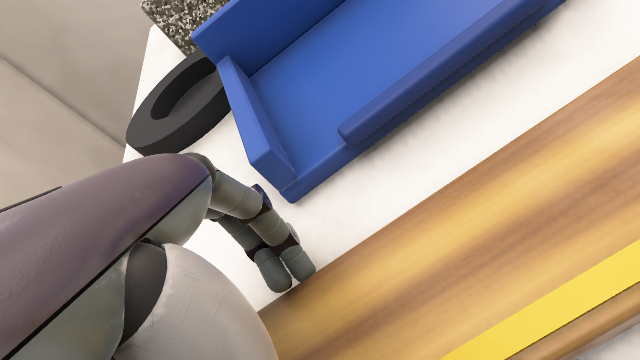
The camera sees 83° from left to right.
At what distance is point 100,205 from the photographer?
3.03 inches

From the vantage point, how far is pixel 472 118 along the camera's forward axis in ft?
0.755

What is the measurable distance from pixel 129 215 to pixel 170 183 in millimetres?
20

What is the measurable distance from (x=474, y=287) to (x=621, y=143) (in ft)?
0.291

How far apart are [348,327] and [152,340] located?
0.116 m

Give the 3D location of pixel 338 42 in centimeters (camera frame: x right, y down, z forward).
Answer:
(1.8, -13.1, 34.6)

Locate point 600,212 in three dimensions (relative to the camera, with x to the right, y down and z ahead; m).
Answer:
(0.112, 0.013, 0.144)

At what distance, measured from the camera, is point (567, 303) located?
131 mm

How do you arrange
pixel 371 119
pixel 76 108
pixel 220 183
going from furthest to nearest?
pixel 76 108, pixel 371 119, pixel 220 183

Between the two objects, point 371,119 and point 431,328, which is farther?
point 371,119

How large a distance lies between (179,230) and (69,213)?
0.094ft

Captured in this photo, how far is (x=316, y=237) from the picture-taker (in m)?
0.240

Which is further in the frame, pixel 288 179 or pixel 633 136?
pixel 288 179

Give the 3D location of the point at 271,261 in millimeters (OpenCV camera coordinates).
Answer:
(-27, 45, 200)

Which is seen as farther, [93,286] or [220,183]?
[220,183]

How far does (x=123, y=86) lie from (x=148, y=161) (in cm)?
227.7

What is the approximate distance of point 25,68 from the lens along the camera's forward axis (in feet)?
6.098

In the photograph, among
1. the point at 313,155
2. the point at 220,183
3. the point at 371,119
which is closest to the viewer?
the point at 220,183

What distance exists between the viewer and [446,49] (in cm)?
23.2

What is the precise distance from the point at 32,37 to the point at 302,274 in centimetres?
225.8

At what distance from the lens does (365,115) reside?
236 millimetres

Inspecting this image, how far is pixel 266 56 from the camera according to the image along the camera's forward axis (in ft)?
1.308

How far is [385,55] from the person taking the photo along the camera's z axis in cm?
29.1
